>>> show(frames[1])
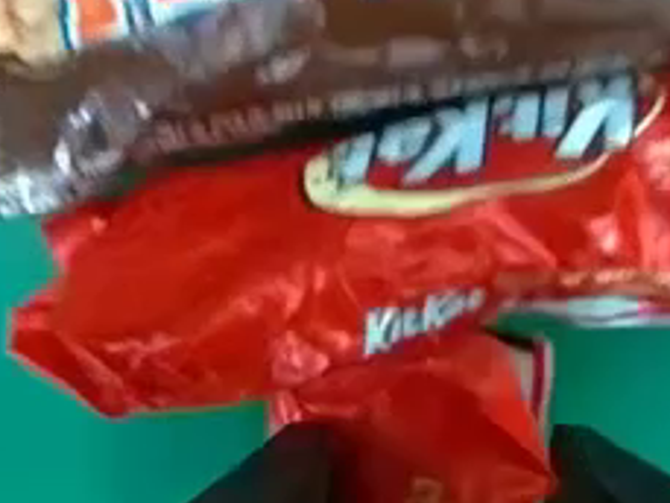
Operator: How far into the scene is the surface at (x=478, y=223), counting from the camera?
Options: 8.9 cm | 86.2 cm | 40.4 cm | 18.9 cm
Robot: 8.9 cm
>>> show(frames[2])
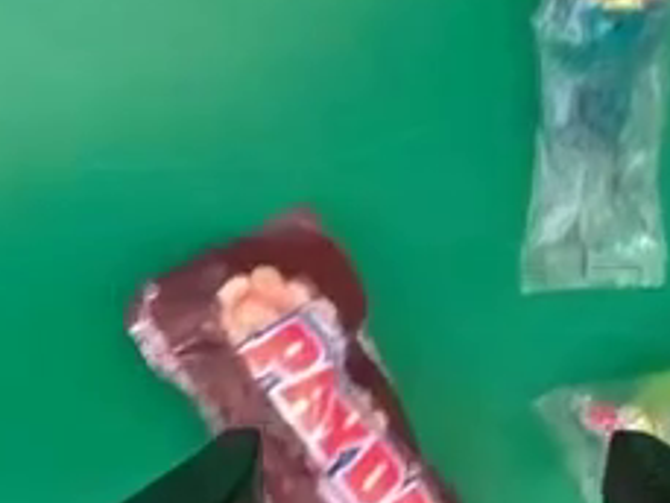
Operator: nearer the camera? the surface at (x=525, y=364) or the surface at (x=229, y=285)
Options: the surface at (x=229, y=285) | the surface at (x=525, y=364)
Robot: the surface at (x=229, y=285)
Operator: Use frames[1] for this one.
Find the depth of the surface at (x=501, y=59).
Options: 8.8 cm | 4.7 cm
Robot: 8.8 cm
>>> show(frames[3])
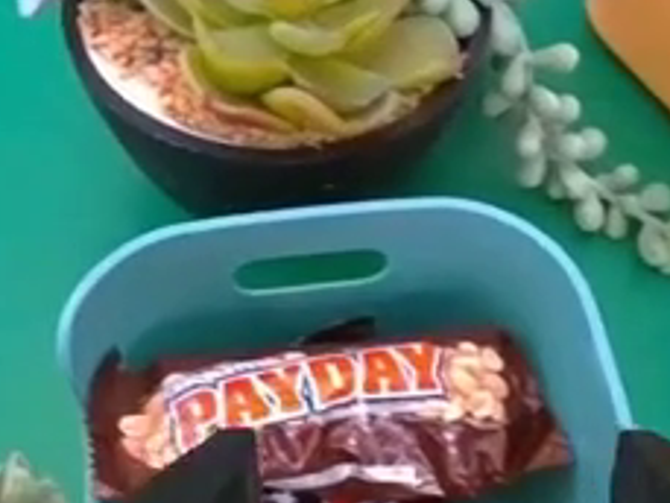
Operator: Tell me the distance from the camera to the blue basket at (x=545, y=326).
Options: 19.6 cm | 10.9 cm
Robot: 19.6 cm
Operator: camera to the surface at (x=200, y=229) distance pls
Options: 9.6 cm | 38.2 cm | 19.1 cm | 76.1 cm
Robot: 19.1 cm
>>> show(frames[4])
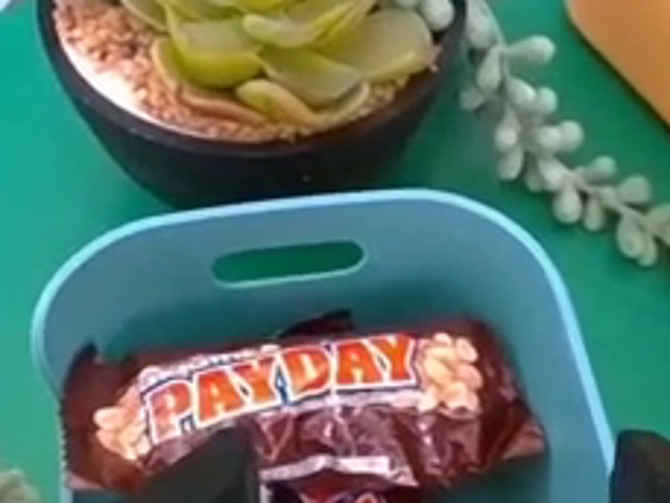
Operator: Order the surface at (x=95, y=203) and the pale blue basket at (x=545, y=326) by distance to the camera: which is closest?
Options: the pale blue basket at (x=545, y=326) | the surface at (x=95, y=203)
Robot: the pale blue basket at (x=545, y=326)
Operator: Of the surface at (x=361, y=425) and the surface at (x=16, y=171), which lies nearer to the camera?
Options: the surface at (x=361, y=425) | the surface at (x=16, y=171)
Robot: the surface at (x=361, y=425)
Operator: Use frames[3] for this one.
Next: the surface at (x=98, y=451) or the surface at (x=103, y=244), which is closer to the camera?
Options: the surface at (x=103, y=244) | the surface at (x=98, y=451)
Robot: the surface at (x=98, y=451)
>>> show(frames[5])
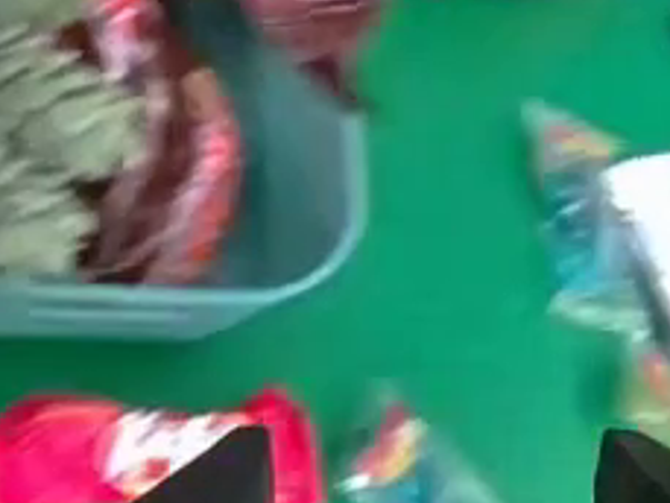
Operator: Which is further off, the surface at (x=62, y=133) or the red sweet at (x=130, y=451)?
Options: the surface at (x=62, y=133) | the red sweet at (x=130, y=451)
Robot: the red sweet at (x=130, y=451)
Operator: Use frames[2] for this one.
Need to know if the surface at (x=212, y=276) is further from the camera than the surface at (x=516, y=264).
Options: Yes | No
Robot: No
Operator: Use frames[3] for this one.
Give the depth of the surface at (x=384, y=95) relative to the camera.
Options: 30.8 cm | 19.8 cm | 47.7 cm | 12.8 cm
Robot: 19.8 cm
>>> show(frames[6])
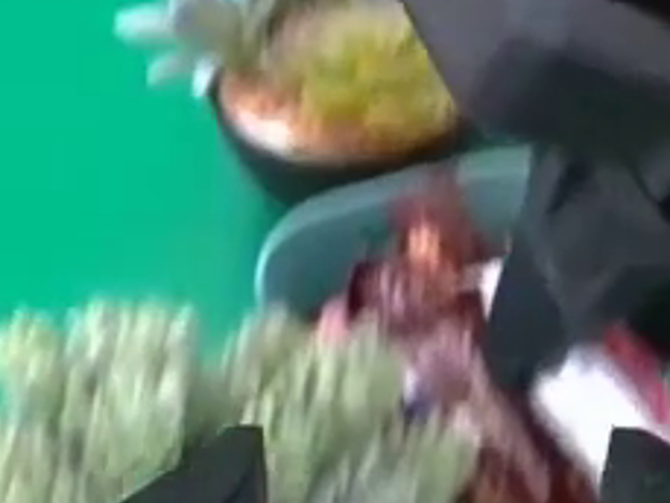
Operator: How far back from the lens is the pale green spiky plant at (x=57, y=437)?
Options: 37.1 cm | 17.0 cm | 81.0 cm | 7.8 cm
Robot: 17.0 cm
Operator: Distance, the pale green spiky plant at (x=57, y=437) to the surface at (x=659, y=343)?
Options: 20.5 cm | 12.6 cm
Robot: 12.6 cm
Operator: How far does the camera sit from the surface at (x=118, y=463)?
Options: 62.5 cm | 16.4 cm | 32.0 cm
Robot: 16.4 cm
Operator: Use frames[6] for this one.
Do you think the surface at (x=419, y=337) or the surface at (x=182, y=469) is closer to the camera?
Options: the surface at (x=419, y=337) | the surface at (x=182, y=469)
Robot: the surface at (x=182, y=469)
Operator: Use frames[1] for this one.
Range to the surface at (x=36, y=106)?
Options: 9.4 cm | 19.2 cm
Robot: 9.4 cm
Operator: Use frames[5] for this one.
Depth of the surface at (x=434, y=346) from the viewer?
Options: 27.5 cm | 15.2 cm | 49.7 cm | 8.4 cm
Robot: 27.5 cm
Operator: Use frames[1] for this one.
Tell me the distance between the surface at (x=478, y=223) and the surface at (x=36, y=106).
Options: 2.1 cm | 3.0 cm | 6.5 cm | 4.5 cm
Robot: 4.5 cm
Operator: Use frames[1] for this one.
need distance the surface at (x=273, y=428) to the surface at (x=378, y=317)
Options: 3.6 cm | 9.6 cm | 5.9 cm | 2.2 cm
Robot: 2.2 cm
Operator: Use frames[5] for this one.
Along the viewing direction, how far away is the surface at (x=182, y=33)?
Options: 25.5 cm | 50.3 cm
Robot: 25.5 cm
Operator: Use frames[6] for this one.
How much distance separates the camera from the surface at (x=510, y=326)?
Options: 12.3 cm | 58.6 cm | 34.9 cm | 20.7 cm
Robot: 20.7 cm
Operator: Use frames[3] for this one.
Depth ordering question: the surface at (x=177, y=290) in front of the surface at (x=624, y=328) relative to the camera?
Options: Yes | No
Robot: Yes
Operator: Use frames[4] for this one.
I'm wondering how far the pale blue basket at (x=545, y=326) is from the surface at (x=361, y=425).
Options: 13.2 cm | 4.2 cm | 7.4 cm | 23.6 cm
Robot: 4.2 cm
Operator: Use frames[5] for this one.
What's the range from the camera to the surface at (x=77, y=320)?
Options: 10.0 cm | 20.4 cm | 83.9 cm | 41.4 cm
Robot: 20.4 cm
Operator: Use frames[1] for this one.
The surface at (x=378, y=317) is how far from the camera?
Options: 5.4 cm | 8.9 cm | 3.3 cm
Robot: 8.9 cm
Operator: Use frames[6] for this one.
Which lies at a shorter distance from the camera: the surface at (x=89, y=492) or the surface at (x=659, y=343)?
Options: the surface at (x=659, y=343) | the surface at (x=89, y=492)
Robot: the surface at (x=89, y=492)
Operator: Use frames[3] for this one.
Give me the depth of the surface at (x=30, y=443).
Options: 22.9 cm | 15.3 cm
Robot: 22.9 cm
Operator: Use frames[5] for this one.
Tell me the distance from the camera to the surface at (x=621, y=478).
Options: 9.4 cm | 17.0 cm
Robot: 9.4 cm
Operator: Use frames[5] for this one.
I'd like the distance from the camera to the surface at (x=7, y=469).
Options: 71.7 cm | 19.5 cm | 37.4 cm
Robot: 19.5 cm
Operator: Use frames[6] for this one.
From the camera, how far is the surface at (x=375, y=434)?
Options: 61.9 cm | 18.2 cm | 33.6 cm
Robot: 18.2 cm
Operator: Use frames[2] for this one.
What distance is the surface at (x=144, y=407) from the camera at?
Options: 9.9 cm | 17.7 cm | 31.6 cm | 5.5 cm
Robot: 17.7 cm
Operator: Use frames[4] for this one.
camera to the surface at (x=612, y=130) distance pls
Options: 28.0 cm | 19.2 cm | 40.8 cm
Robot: 28.0 cm
